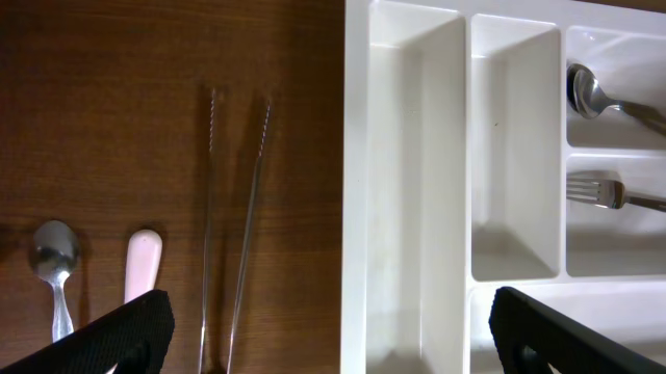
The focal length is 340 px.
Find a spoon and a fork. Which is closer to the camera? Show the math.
Spoon: pixel (54, 256), depth ≈ 22.9 cm
Fork: pixel (602, 192), depth ≈ 30.3 cm
Comparison: 22.9 < 30.3
Closer to the camera: spoon
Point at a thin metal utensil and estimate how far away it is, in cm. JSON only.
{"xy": [260, 156], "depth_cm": 26.2}
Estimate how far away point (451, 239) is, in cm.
25.5
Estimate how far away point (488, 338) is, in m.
0.296
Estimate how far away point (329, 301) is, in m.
0.270
